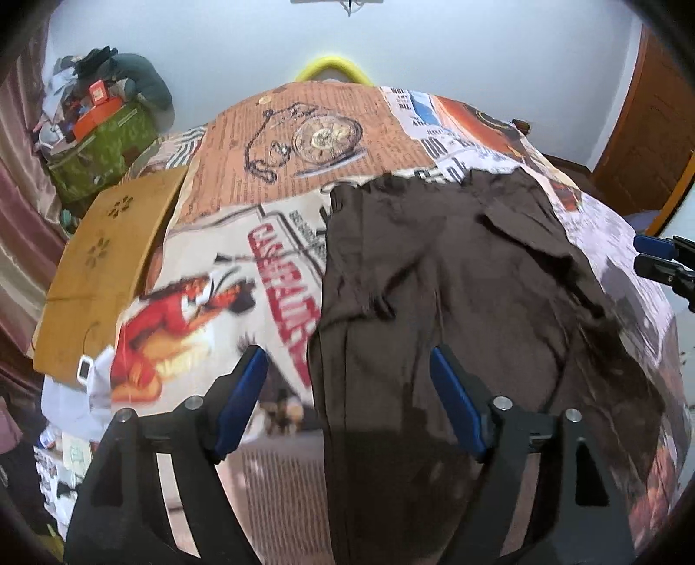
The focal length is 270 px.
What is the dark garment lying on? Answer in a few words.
On the printed bed sheet.
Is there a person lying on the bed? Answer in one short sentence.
No, nobody is lying on the bed.
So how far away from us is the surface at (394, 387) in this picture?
15.9 cm
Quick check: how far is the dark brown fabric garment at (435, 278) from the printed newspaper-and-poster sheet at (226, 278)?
20.6 cm
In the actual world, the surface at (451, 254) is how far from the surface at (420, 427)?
13.9 cm
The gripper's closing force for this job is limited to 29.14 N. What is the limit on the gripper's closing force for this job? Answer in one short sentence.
The closing force is limited to 29.14 N.
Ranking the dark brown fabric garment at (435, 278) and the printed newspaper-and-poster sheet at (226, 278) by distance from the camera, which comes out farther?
The printed newspaper-and-poster sheet
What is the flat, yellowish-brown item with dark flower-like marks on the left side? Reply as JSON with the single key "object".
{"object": "wooden board or small tabletop"}
